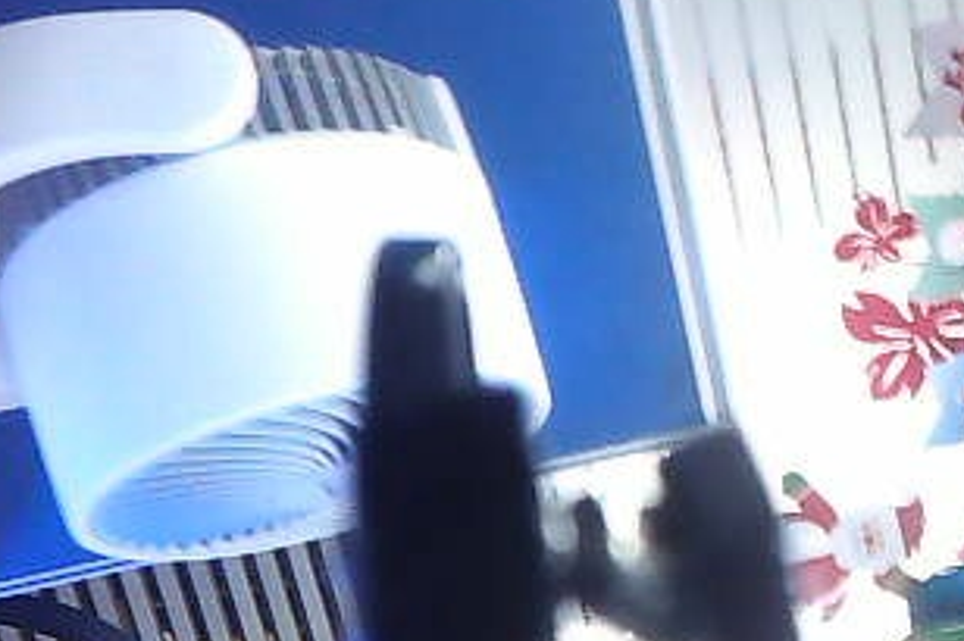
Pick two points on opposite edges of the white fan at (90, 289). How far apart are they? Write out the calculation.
Physical size ≈ 19.9 cm
Endpoints: (72, 18), (109, 554)
Size in the image = √((109 - 72)² + (554 - 18)²) = 537 px
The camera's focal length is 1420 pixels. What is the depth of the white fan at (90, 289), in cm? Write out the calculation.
Depth = focal length × physical size / size in the image = 1420 × 19.9 / 537 = 52.6 cm
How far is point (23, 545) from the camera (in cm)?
77.8
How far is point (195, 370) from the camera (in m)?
0.490
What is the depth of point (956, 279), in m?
2.095
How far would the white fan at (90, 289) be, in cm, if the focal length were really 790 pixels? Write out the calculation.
Depth = focal length × physical size / size in the image = 790 × 19.9 / 537 = 29.3 cm
